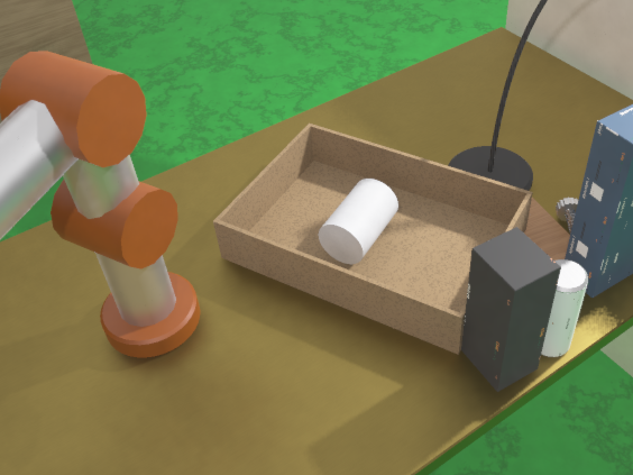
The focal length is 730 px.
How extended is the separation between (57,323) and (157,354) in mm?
163

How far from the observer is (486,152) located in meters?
1.20

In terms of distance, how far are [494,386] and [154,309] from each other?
0.44m

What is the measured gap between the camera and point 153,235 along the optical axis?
868 mm

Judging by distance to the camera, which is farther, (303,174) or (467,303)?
(303,174)

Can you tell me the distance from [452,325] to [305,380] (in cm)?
19.9

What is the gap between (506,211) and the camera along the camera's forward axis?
3.544 ft

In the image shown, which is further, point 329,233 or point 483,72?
point 483,72

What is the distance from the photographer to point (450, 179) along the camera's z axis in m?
1.10

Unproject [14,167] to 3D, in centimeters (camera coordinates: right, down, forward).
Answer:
(-28.0, -6.5, 69.6)

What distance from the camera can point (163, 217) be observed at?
87.4 centimetres

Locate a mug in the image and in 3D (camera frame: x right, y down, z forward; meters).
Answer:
(358, 221), at (0.059, -0.022, 1.006)

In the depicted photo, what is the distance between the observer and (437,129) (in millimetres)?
1281

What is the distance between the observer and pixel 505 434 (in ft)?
5.33

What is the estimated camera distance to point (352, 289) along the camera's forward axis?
0.97m

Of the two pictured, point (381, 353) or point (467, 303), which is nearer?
point (467, 303)

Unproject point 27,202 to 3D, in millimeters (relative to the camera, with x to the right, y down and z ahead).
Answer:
(-275, -33, 714)

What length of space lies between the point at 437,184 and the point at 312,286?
265 millimetres
